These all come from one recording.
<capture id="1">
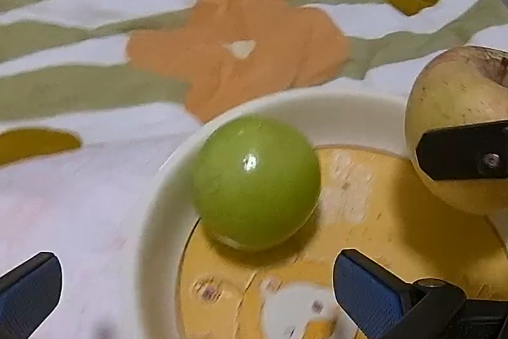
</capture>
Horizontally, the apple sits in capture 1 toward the right.
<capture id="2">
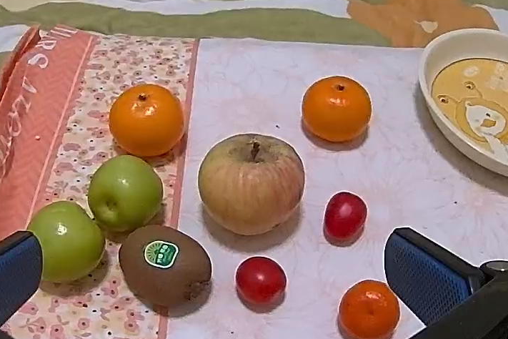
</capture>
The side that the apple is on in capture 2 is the left.
